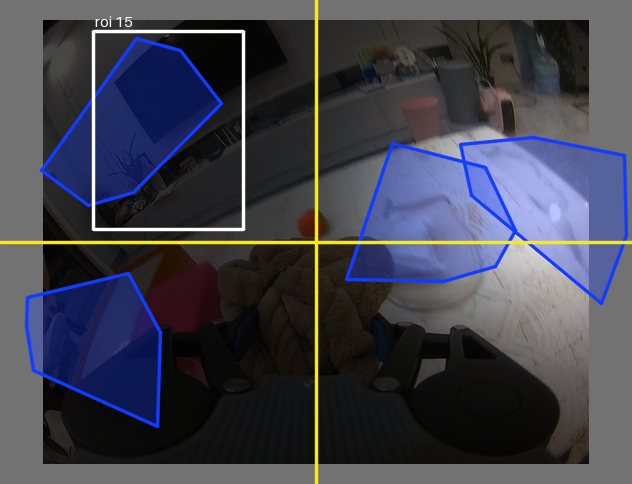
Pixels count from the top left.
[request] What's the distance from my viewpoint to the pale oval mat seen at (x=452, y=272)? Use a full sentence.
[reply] In camera coordinates, the pale oval mat seen at (x=452, y=272) has a depth of 9.8 inches.
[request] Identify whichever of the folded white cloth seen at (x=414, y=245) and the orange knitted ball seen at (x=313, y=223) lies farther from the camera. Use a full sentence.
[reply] Out of the folded white cloth seen at (x=414, y=245) and the orange knitted ball seen at (x=313, y=223), the one further from the camera is the orange knitted ball.
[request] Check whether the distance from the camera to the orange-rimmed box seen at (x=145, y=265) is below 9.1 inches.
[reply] No
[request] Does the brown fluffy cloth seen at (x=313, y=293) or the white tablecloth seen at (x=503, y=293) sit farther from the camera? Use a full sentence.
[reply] In this photo, of the brown fluffy cloth seen at (x=313, y=293) and the white tablecloth seen at (x=503, y=293), the more distant one is the white tablecloth.
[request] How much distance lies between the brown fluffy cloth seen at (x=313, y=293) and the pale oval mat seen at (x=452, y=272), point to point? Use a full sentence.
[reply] distance from the brown fluffy cloth seen at (x=313, y=293) to the pale oval mat seen at (x=452, y=272) is roughly 8.2 inches
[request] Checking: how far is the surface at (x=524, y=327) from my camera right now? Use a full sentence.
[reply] The surface at (x=524, y=327) is at a depth of 6.9 inches.
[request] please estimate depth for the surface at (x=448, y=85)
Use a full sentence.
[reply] Relative to the camera, the surface at (x=448, y=85) sits at a depth of 43.2 inches.
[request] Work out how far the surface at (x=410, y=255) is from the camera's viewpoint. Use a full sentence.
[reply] In this image, the depth of the surface at (x=410, y=255) is roughly 9.9 inches.
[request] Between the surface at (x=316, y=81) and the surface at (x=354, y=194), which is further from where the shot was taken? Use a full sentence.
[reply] In terms of distance to the camera, between the surface at (x=354, y=194) and the surface at (x=316, y=81) the larger belongs to the surface at (x=316, y=81).
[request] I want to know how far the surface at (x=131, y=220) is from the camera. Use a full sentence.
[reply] Relative to the camera, the surface at (x=131, y=220) sits at a depth of 72.1 inches.
